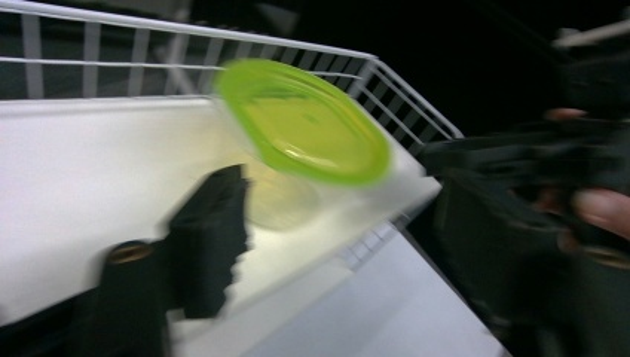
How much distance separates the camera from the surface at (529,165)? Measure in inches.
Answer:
7.6
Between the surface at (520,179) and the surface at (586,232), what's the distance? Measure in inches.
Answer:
2.1
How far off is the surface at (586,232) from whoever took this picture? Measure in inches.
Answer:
7.9
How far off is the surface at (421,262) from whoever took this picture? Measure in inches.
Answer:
22.2
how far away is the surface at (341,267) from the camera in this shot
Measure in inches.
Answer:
17.7
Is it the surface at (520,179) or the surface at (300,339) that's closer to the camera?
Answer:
surface at (520,179)
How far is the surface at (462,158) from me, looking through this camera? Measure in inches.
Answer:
8.2
